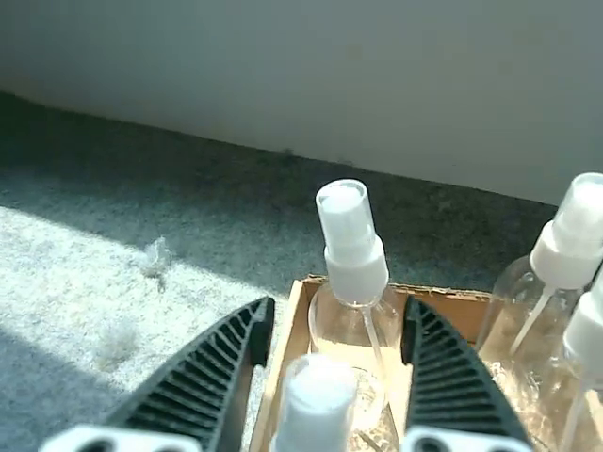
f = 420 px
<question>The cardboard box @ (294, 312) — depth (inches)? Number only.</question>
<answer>9.4</answer>
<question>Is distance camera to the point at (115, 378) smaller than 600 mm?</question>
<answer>yes</answer>
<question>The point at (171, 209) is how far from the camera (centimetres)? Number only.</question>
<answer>37.3</answer>
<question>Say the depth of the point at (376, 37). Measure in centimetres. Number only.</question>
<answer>31.8</answer>
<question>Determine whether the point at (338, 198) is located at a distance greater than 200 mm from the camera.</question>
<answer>no</answer>
